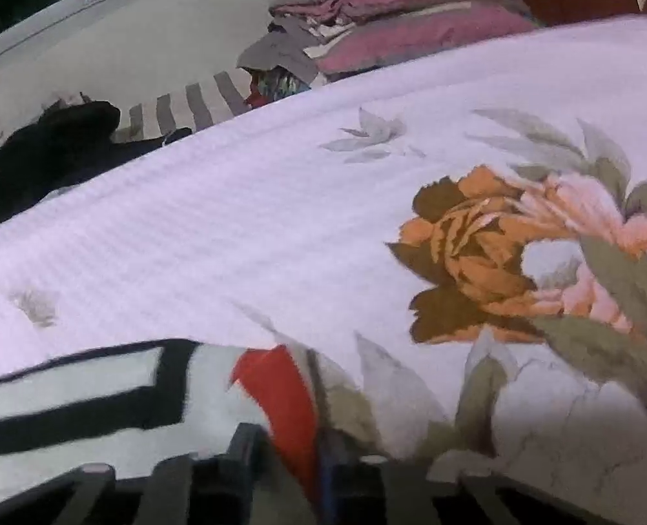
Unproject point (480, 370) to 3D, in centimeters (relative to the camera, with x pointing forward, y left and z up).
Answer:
(15.8, -5.5, -3.6)

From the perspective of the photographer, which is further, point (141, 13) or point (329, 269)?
point (141, 13)

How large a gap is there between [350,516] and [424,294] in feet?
0.378

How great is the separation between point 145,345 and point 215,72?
5.116 feet

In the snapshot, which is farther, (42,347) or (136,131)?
(136,131)

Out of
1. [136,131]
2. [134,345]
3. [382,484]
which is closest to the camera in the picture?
[382,484]

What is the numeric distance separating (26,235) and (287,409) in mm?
283

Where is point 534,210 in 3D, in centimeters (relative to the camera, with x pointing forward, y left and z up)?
(21.2, -10.0, 2.7)

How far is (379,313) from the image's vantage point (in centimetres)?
18.8

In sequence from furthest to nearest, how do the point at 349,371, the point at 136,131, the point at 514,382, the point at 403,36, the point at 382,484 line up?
the point at 136,131, the point at 403,36, the point at 349,371, the point at 514,382, the point at 382,484

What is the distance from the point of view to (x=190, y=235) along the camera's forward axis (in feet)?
0.847

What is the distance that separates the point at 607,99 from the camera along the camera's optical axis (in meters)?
0.274

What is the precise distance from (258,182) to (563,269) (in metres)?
0.177

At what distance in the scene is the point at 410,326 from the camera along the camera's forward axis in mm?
179

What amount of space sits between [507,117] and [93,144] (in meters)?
1.069

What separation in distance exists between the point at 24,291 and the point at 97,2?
4.995ft

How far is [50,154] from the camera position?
3.220 ft

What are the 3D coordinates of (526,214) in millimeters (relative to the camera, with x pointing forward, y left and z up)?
(211, -95, 25)

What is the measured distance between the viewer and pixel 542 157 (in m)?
0.241

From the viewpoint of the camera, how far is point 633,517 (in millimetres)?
104

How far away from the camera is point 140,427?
15.8 cm

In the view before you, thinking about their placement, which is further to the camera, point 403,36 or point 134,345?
point 403,36

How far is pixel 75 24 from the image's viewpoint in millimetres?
1340
